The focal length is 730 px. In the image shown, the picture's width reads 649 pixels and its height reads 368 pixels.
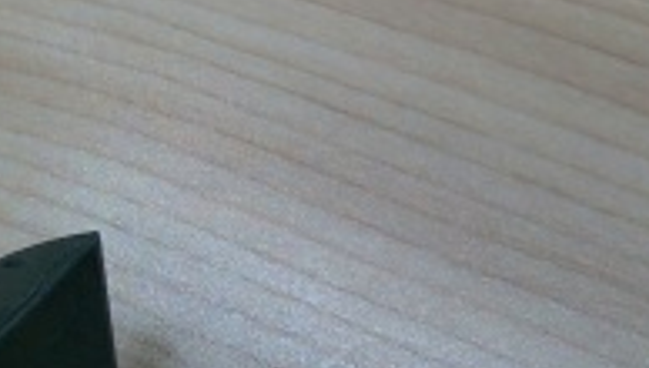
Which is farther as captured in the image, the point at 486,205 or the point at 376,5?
the point at 376,5

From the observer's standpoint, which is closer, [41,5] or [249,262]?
[249,262]

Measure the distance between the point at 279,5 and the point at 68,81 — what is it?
3.9 centimetres

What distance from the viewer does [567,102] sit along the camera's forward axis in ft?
0.39

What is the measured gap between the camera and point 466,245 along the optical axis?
10.9 cm

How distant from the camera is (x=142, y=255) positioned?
0.370 ft

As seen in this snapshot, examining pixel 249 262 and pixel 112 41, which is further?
pixel 112 41

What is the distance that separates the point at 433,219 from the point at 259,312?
0.03 m

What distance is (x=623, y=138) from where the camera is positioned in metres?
0.12

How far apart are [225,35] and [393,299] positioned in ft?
0.19

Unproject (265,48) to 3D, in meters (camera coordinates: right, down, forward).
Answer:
(-0.010, -0.024, 0.129)

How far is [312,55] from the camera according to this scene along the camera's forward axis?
0.420 feet

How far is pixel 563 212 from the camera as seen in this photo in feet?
0.36

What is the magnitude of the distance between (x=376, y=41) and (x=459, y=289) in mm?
48

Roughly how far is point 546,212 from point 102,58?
0.08 meters

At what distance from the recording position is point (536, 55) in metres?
0.12

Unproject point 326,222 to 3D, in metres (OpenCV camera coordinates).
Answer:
(0.001, 0.006, 0.113)

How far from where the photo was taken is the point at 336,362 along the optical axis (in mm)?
102

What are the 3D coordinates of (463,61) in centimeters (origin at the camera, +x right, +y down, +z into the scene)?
(2.4, -2.1, 12.5)

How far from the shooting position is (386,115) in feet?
0.40

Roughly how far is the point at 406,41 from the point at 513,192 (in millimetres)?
34
